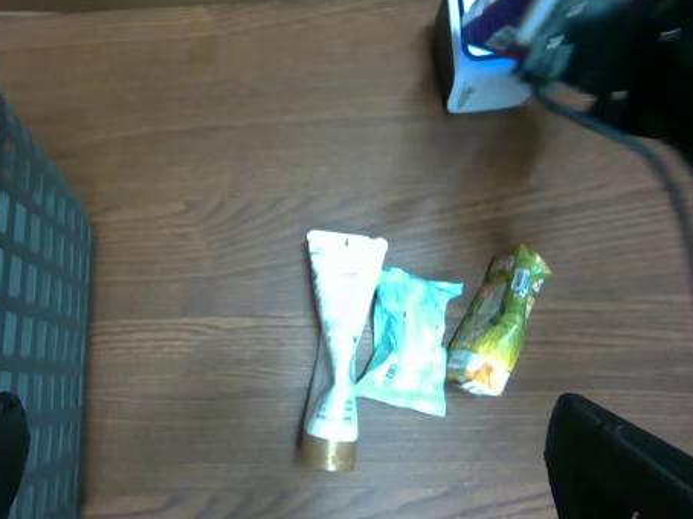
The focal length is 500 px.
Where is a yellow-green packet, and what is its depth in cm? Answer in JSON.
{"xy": [487, 341], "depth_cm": 42.1}
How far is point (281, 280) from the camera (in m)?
0.501
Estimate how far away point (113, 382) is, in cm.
48.0
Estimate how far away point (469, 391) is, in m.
0.427
